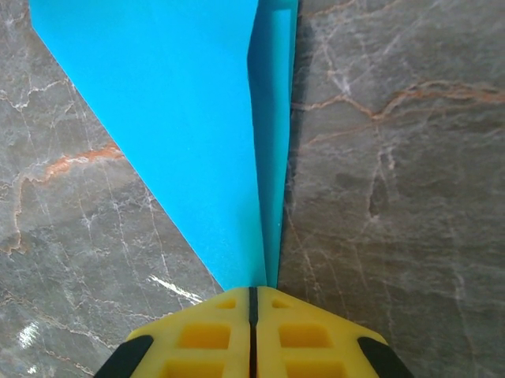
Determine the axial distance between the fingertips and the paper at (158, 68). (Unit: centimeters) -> 2.5 cm.
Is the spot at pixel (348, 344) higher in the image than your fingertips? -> No.
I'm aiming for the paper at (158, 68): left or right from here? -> I'm going with left.
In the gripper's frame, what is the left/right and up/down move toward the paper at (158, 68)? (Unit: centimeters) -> It's 2.8 cm left and 6.4 cm up.
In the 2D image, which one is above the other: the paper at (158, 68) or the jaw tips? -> In the 2D image, the paper at (158, 68) is above the jaw tips.
